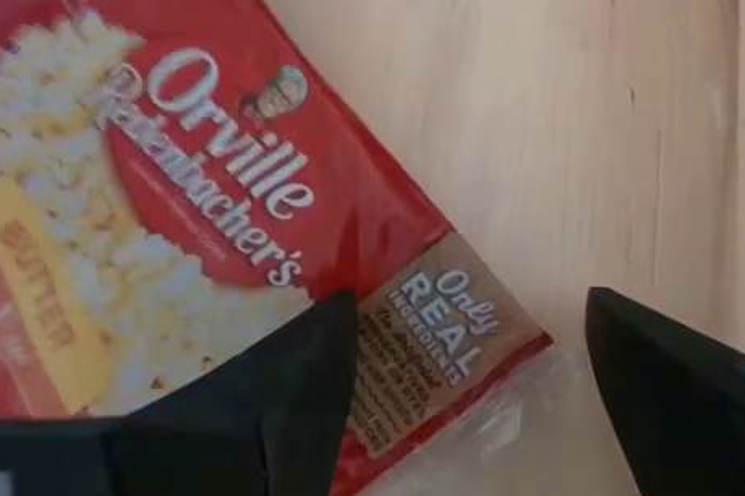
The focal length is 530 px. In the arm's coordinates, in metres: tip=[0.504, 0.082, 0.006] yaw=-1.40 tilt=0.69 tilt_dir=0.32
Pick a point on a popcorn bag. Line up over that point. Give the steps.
Popcorn bag: pixel (164, 192)
Spot straight below the gripper: (481, 305)
Gap right in the picture: about -0.070 m
Gap up in the picture: about 0.025 m
Picture right, in the arm's axes = (cos(yaw), sin(yaw)) = (cos(-1.40), sin(-1.40)) = (0.170, -0.985)
Picture up, in the arm's axes = (-sin(yaw), cos(yaw)) = (0.985, 0.170)
Move = gap right * picture right + gap up * picture up = -0.070 * (0.170, -0.985) + 0.025 * (0.985, 0.170) = (0.013, 0.073) m
Target = tip + move = (0.504, 0.082) + (0.013, 0.073) = (0.517, 0.155) m
Length of the move = sqrt(0.013^2 + 0.073^2) = 0.074 m
Already lined up (within 0.02 m)? 0.074 >= 0.02, so no
